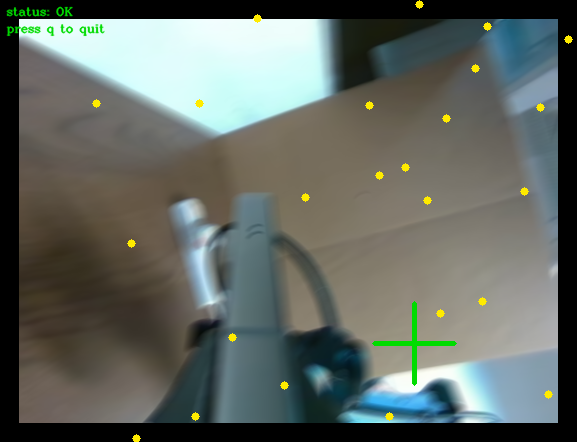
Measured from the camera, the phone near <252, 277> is 9.8 cm away.
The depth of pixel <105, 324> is 42.0 cm.
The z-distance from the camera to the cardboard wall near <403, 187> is 101.6 cm.
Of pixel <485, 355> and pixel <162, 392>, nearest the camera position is pixel <162, 392>.
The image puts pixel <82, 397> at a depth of 35.8 cm.
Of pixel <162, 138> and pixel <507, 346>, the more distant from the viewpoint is pixel <507, 346>.
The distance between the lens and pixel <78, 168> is 44.7 cm.
